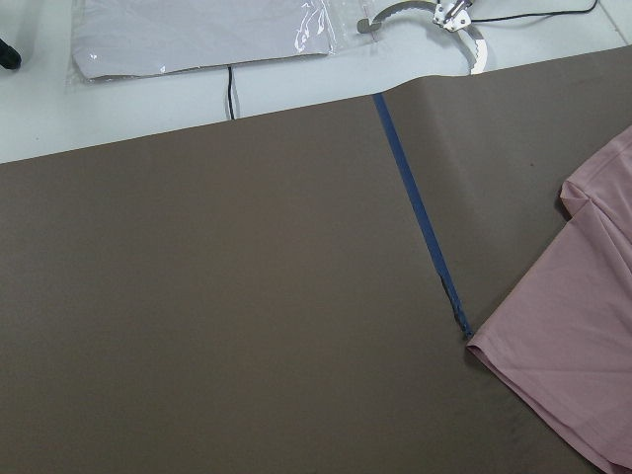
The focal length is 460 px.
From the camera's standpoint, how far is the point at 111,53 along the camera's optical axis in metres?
0.61

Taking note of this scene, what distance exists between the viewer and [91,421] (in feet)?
1.14

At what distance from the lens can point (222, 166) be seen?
1.418 feet

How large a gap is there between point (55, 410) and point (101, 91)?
1.341 feet

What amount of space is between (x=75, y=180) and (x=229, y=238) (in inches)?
6.19

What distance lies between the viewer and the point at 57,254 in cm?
39.7

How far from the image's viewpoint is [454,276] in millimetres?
394

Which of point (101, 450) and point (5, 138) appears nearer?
point (101, 450)

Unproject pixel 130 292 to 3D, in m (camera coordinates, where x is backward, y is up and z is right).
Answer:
(-0.385, -0.044, -0.155)

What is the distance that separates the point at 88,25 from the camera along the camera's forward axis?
0.63 meters

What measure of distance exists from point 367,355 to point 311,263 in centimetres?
9.1

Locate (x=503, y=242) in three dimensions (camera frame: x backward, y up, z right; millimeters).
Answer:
(-407, -2, 165)

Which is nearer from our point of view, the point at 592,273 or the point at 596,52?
the point at 592,273

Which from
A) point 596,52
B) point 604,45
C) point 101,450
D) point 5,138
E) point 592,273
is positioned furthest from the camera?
point 604,45

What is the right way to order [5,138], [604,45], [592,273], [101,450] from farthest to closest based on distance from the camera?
[604,45], [5,138], [592,273], [101,450]

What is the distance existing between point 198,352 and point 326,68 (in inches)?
16.37

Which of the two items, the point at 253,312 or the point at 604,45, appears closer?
the point at 253,312

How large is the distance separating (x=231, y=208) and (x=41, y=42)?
43.1 centimetres

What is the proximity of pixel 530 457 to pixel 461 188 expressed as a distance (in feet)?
0.75

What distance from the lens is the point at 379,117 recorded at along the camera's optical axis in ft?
1.50

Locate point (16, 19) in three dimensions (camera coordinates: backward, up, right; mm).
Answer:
(-636, 308, -419)

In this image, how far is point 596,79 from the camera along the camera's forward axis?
479mm

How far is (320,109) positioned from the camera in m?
0.46
